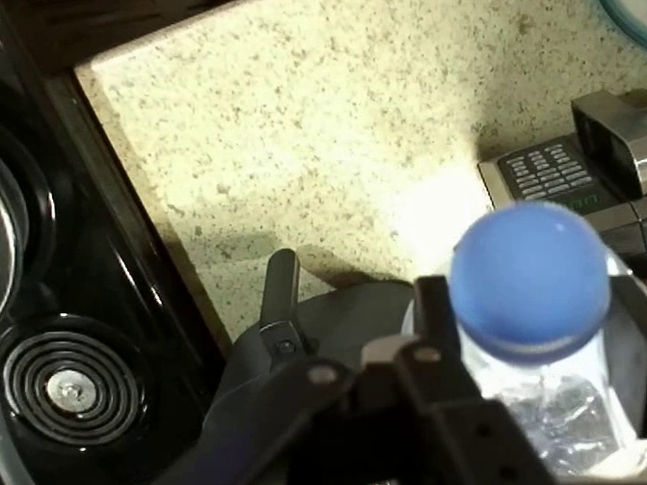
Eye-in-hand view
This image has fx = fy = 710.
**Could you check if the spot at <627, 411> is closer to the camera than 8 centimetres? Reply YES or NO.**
NO

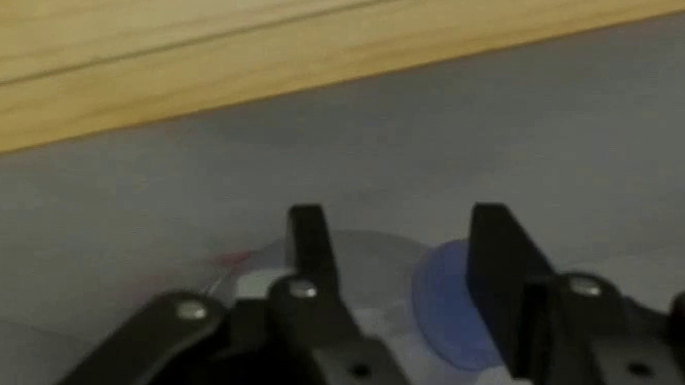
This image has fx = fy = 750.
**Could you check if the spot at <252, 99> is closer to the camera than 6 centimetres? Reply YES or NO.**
NO

